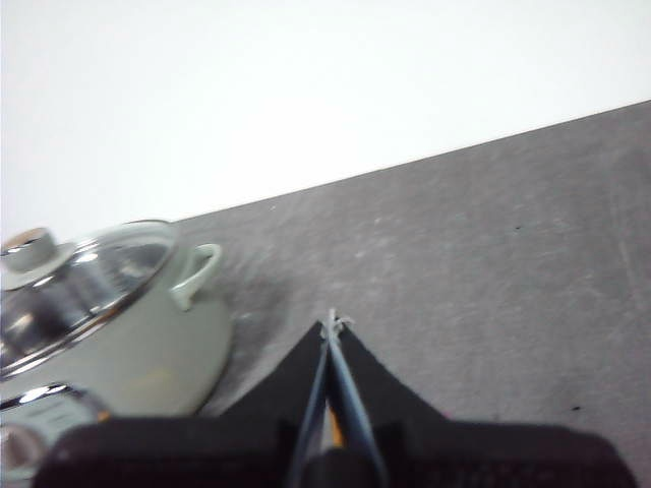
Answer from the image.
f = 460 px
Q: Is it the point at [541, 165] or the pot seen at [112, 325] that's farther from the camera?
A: That would be the point at [541, 165].
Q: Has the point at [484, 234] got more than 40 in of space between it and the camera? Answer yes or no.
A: no
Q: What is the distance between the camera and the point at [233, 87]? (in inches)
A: About 29.8 in from the camera.
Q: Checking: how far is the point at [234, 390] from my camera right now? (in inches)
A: The depth is 17.0 in.
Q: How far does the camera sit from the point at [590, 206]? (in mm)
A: Maybe 491 mm.
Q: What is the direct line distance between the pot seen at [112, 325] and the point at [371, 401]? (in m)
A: It's about 0.307 m.
